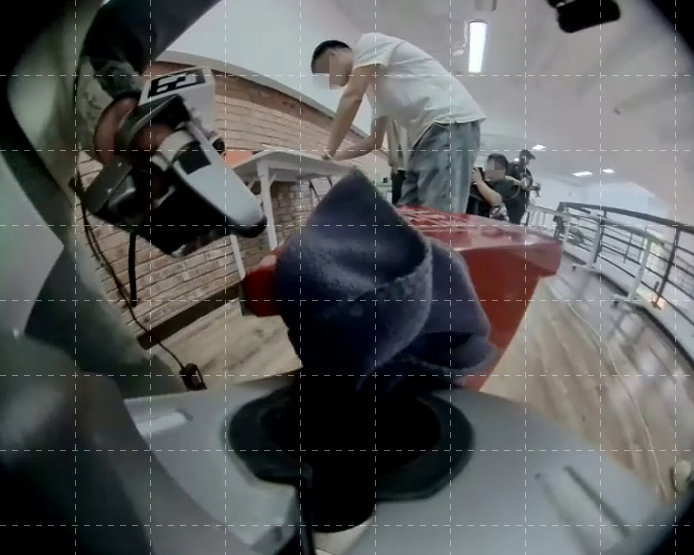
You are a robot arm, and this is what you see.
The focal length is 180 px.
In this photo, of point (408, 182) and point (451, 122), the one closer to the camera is point (451, 122).
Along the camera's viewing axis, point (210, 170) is 0.09 m out.
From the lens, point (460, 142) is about 0.46 m away.
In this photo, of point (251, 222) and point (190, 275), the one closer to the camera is point (251, 222).
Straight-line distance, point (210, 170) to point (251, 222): 0.05 m.
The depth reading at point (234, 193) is 0.10 m.
